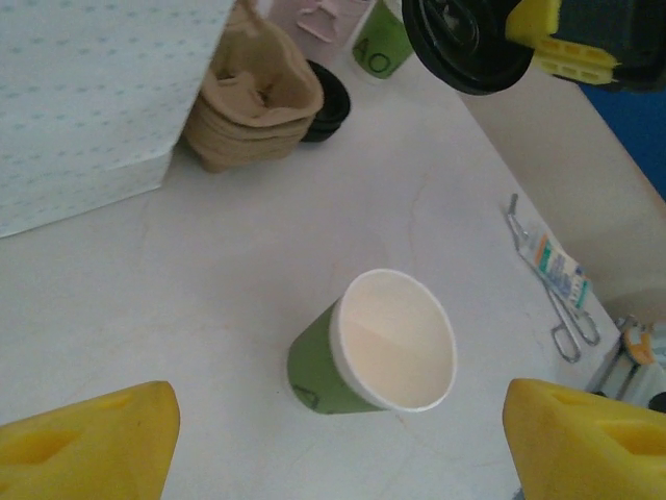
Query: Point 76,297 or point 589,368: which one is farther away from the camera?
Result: point 589,368
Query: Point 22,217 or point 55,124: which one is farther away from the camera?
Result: point 22,217
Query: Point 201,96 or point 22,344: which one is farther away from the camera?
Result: point 201,96
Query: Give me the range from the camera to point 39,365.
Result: 23.9cm
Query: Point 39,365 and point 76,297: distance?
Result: 4.5cm
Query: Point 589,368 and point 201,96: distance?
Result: 54.7cm
